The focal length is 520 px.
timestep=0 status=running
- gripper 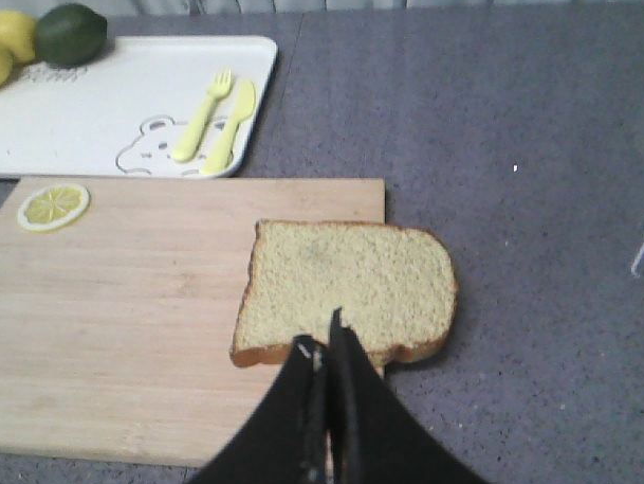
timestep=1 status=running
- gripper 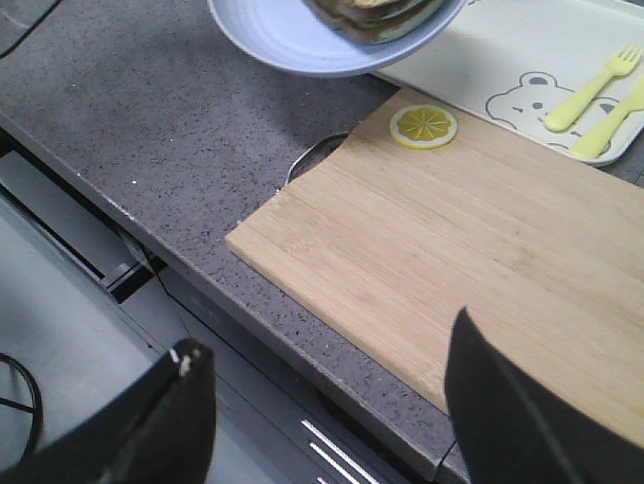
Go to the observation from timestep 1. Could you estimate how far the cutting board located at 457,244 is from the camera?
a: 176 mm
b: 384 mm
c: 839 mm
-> b
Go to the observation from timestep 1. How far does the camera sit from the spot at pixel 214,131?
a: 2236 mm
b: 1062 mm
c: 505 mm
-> c
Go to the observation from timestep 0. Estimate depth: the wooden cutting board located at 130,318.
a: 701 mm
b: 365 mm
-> b
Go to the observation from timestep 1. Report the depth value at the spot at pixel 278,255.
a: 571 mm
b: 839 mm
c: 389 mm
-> c
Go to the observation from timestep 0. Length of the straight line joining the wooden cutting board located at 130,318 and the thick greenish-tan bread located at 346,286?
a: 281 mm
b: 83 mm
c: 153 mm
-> c
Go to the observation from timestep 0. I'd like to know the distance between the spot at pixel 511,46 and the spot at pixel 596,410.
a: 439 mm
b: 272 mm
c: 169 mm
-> a
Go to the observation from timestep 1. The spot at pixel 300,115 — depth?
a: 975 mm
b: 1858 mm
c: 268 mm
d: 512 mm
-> d
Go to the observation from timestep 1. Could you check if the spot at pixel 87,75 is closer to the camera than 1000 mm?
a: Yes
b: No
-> a
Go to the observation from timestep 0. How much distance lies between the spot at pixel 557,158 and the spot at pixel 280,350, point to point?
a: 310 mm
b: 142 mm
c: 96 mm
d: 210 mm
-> a
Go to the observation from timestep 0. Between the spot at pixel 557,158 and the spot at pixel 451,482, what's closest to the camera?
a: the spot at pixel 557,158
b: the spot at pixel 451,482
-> b
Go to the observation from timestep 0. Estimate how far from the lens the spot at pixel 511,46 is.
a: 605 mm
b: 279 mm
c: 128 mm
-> a
